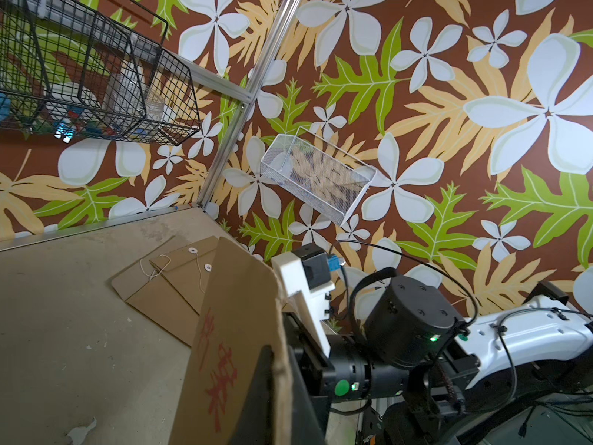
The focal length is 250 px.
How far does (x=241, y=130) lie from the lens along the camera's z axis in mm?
829

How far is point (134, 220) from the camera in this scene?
646mm

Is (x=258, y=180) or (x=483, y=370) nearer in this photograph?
(x=483, y=370)

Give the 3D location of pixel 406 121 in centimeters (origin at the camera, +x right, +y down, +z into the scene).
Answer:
(27.6, -24.0, 65.0)

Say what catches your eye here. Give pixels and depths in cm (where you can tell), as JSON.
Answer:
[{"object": "black wire basket", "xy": [86, 77]}, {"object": "brown file bag", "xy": [232, 327]}, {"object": "worktop", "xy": [21, 327], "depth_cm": 34.1}, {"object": "wall", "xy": [444, 215], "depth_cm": 66.0}, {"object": "white mesh basket", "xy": [314, 180]}]

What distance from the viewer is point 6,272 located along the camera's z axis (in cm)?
37.9

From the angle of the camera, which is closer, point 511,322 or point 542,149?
point 511,322

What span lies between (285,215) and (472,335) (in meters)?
0.589

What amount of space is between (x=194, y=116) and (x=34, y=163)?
1.146ft

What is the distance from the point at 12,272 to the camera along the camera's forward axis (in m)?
0.384

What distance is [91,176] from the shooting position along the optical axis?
0.506 meters

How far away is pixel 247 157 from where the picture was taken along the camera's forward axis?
2.755 ft

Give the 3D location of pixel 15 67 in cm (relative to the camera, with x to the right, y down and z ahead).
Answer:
(-38.8, -20.1, 31.2)

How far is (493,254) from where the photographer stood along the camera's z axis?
2.096 ft

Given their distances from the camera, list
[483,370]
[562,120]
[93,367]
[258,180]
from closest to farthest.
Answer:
[483,370], [93,367], [562,120], [258,180]

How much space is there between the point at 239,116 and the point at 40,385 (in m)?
0.738

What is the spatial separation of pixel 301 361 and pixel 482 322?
25.1 centimetres

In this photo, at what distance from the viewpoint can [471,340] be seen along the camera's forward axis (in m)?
0.305
